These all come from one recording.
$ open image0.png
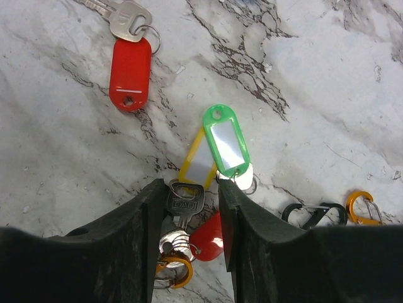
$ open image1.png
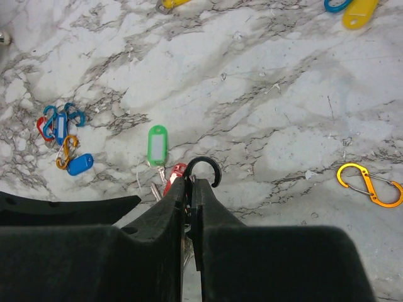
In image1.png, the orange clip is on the left.
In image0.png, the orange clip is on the right.
